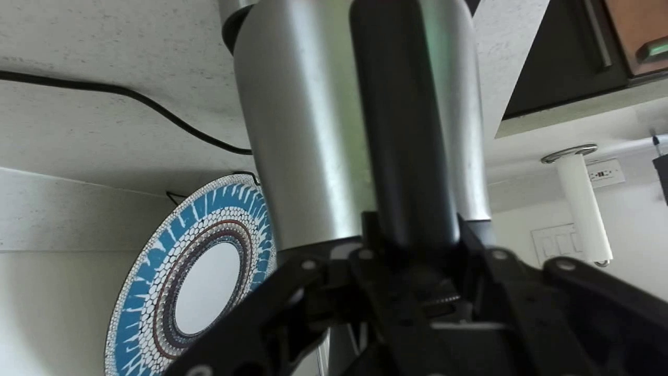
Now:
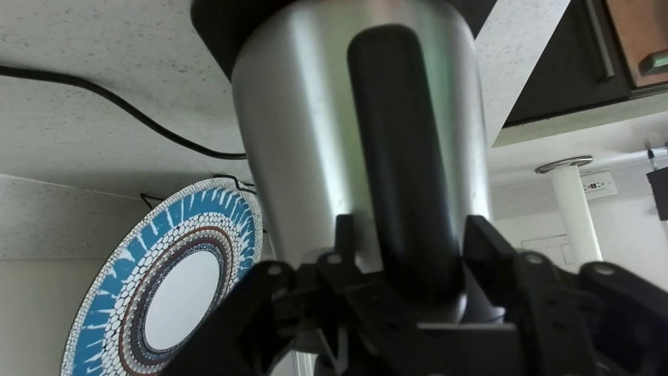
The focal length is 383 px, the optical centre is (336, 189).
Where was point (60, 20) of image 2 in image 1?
[112, 40]
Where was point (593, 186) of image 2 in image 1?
[600, 174]
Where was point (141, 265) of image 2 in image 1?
[171, 255]
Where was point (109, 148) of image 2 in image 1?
[142, 149]
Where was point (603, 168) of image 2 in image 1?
[610, 157]
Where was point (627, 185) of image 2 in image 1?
[634, 172]
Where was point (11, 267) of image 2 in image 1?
[58, 258]
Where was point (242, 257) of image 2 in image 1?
[260, 249]
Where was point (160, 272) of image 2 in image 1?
[188, 262]
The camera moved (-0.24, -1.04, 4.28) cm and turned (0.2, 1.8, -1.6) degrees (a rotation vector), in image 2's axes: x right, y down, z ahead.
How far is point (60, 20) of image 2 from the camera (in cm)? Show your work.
In image 1: (112, 40)
Lens distortion: small
Corrected for the turn = (112, 40) rotated by (-0.2, -1.8, 1.6) degrees = (100, 32)
Shift in x = 100 − 60 = 40 px
Pixels from centre = 100 − 336 = -236 px
Depth = (focal length × move right − pixels from centre × move ahead) / shift = (383 × (-0.24) − (-236) × 4.28) / 40 = (-91.92 − (-1010.08)) / 40 = 918.16 / 40 = 23.0 cm
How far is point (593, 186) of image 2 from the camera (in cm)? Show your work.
In image 1: (600, 174)
Lens distortion: small
Corrected for the turn = (600, 174) rotated by (-0.2, -1.8, 1.6) degrees = (583, 183)
Shift in x = 583 − 593 = -10 px
Pixels from centre = 583 − 336 = 247 px
Depth = (focal length × move right − pixels from centre × move ahead) / shift = (383 × (-0.24) − 247 × 4.28) / (-10) = (-91.92 − 1057.16) / (-10) = -1149.08 / (-10) = 114.9 cm
